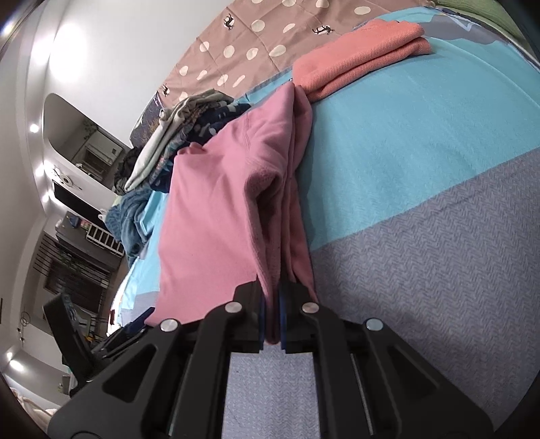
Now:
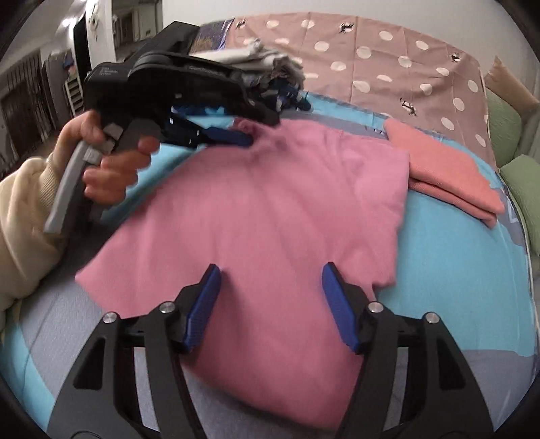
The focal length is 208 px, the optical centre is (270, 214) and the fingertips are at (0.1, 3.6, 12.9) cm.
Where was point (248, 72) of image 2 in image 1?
[173, 136]
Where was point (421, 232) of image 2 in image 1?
[340, 122]
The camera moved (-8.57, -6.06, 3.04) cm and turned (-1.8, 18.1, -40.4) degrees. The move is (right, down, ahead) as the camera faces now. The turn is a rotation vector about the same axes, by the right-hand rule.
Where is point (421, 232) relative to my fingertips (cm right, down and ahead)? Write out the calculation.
In image 1: (340, 122)
Lens distortion: too large to triangulate
Estimated depth: about 14.7 cm
Right of the camera: about 13.4 cm
Down from the camera: about 1.7 cm
From the fingertips = (right, down, depth) - fingertips = (13.4, 1.7, 14.7) - (0.1, 3.6, 12.9) = (13.3, -1.9, 1.8) cm
Between the fingers? no
